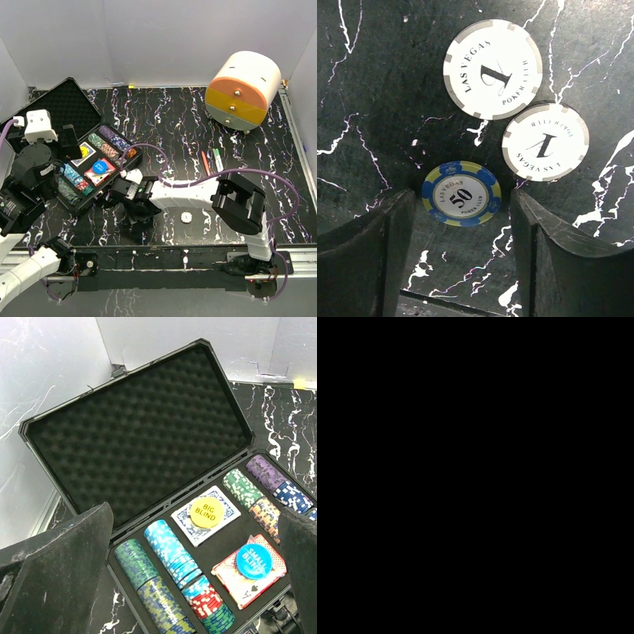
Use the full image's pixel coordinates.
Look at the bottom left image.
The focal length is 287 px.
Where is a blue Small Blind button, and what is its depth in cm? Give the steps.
Location: (255, 561)
Edges: (235, 561), (272, 561)
Size in the image = 272 − 235 = 37 px
True size ≈ 5.0 cm
Depth = focal length × true size / size in the image = 287 × 5.0 / 37 = 38.8 cm
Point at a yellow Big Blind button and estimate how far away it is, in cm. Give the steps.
Location: (207, 511)
Edges: (189, 512), (224, 512)
Size in the image = 224 − 189 = 35 px
True size ≈ 5.2 cm
Depth = focal length × true size / size in the image = 287 × 5.2 / 35 = 42.6 cm
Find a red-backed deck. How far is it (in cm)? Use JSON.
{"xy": [233, 582], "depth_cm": 39.3}
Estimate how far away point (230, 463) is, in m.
0.507
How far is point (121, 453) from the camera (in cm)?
46.0
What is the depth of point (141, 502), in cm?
46.9
